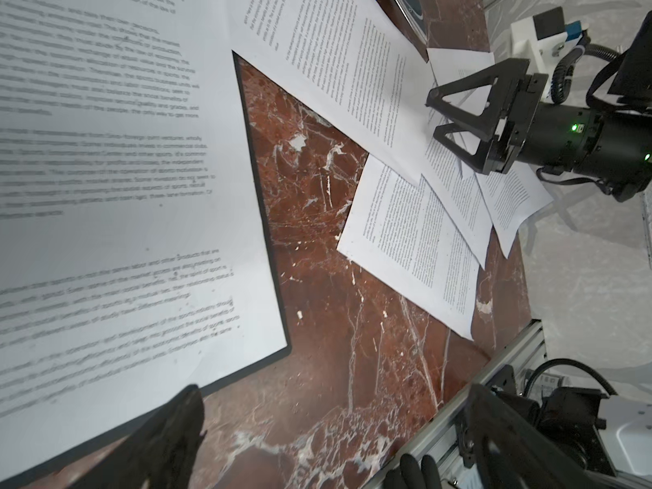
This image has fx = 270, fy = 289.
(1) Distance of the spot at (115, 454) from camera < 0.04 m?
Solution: no
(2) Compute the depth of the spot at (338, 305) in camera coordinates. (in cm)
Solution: 28.5 cm
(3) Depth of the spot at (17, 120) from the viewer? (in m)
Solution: 0.158 m
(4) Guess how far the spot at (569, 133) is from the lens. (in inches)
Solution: 9.9 in
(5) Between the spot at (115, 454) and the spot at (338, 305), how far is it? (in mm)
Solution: 228 mm
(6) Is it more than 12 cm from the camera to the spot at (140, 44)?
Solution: yes
